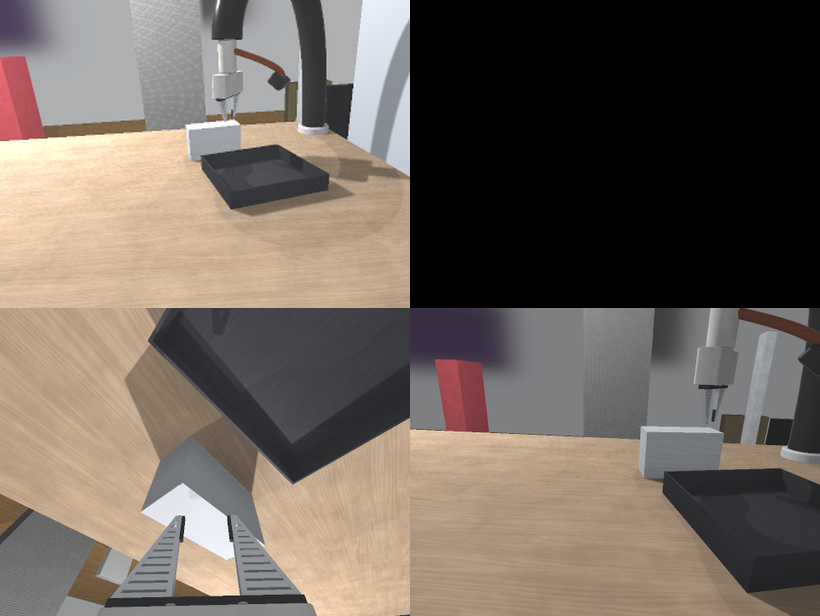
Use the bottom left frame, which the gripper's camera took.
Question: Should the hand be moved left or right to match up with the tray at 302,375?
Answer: Easy: right.

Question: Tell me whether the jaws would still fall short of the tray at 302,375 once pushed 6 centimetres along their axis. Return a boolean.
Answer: True

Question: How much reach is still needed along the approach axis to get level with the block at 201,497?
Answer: I'd say 17 millimetres.

